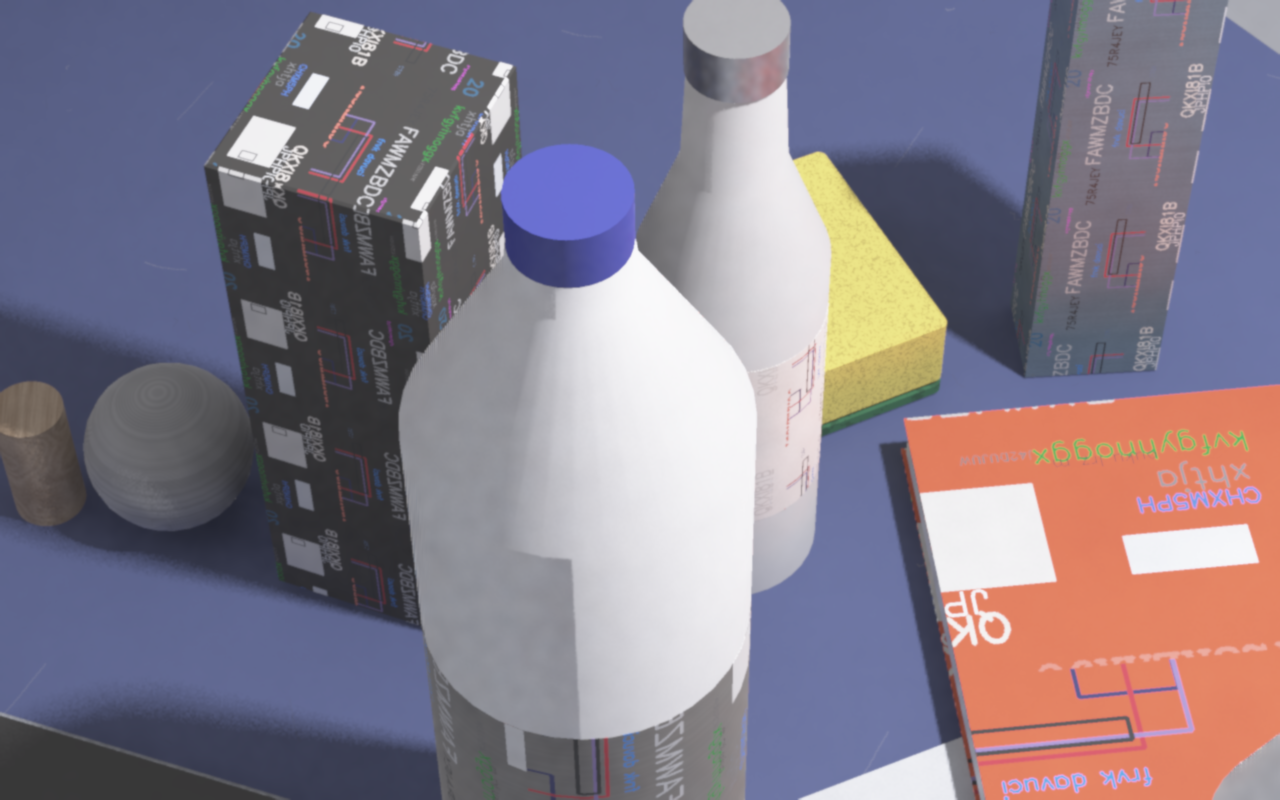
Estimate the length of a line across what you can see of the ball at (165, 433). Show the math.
Real size ≈ 5.6 cm
Endpoints: (153, 364), (183, 528)
Apparent size = √((183 - 153)² + (528 - 364)²) = 167 px
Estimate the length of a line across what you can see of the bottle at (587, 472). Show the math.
Real size ≈ 8.5 cm
Endpoints: (404, 472), (754, 472)
Apparent size = 754 - 404 = 350 px
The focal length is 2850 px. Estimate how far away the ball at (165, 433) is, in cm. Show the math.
Depth = focal length · real size / apparent size = 2850 · 5.6 / 167 = 95.6 cm
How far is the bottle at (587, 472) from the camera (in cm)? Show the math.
Depth = focal length · real size / apparent size = 2850 · 8.5 / 350 = 69.2 cm
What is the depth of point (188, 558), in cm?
96.8
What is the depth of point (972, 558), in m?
0.940
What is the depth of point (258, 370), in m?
0.873
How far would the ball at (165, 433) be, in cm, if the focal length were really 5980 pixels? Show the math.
Depth = focal length · real size / apparent size = 5980 · 5.6 / 167 = 200.5 cm
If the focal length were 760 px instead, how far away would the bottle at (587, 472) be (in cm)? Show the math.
Depth = focal length · real size / apparent size = 760 · 8.5 / 350 = 18.5 cm
